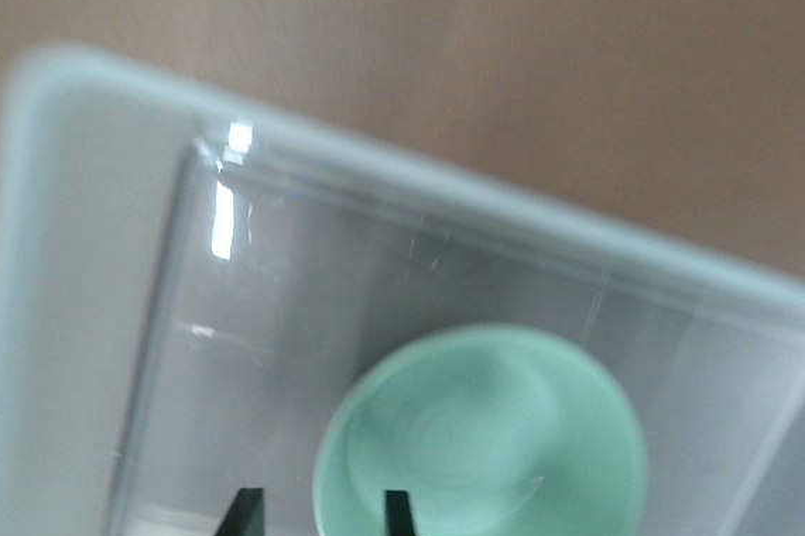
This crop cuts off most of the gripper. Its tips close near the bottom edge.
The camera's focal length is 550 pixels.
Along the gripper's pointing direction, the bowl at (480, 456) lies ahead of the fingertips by 74 millimeters.
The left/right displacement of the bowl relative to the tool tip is 64 millimeters to the right.
